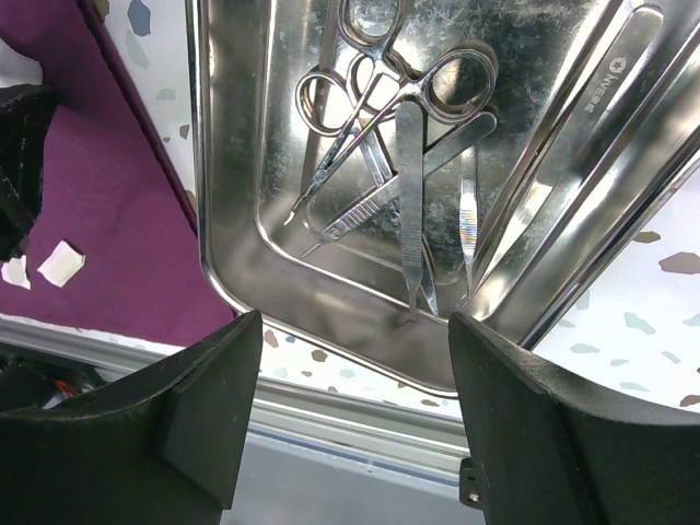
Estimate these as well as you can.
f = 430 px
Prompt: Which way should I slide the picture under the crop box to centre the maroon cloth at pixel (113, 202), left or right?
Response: right

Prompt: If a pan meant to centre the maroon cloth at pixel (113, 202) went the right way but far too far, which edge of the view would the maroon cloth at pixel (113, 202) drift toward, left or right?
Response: right

